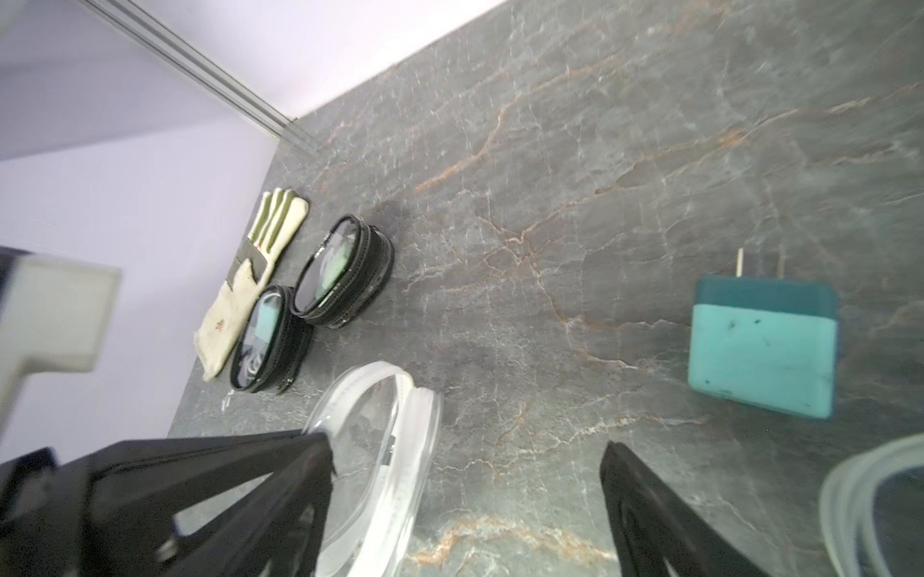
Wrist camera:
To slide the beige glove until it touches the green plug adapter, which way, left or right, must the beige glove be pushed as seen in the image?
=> Right
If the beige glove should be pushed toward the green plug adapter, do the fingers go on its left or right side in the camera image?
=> Left
